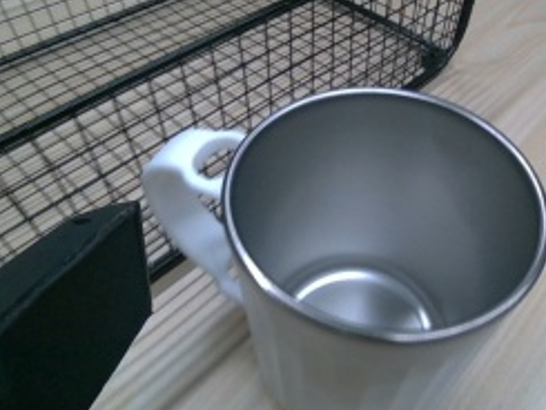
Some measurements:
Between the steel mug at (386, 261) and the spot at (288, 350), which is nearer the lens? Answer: spot at (288, 350)
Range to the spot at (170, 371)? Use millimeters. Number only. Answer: 201
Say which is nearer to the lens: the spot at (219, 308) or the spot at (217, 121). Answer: spot at (219, 308)
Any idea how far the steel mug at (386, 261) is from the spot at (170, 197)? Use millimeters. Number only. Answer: 95
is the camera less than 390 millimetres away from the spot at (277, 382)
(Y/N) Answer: Y.
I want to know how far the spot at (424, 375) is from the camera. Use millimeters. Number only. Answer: 127
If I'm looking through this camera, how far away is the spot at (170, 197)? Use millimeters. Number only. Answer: 177
